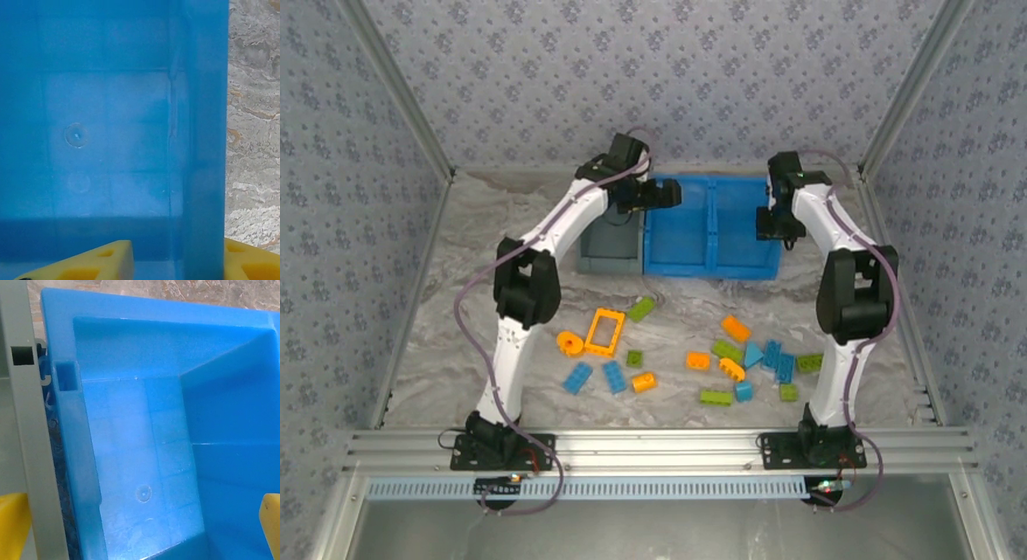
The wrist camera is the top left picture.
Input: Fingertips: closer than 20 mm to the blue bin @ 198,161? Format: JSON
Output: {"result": false}
